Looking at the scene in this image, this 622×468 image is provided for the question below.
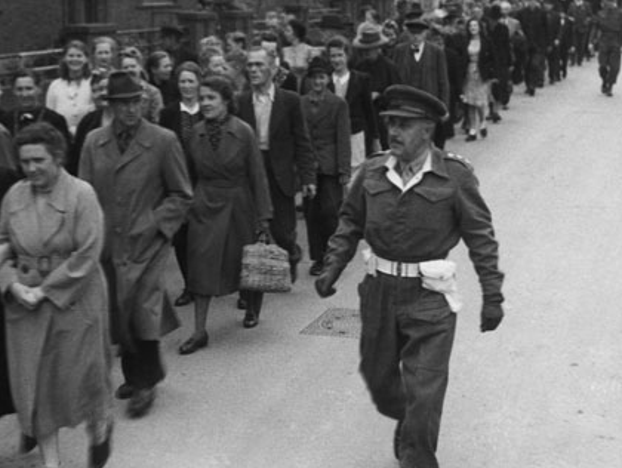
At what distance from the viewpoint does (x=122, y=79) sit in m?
7.08

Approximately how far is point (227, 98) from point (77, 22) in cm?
1451

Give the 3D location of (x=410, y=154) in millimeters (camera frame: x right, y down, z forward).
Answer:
(445, -353, 5770)

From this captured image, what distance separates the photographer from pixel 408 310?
19.0 ft

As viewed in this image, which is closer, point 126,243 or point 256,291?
point 126,243

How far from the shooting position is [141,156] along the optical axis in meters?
7.11

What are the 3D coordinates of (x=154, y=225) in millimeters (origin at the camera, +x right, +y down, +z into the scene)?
(-858, -45, 7113)

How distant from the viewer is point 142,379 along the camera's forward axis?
280 inches

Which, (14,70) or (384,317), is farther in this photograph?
(14,70)

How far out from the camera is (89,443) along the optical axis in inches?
244

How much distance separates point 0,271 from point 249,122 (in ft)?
13.4

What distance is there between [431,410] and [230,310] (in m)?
3.99

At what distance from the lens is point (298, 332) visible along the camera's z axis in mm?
8879

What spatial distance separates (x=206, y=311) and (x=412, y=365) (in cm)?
299

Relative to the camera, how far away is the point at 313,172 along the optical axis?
968 centimetres

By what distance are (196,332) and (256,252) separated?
2.22 feet

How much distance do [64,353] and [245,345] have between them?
2.74 meters

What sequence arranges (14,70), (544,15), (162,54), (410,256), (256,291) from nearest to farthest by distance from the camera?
(410,256)
(256,291)
(162,54)
(14,70)
(544,15)

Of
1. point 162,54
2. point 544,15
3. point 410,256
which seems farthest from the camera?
point 544,15

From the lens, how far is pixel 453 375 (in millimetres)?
7800

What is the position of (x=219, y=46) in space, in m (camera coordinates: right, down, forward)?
(-0.85, -1.75, 12.09)

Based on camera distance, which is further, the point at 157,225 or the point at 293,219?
the point at 293,219

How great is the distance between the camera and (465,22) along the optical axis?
18577mm
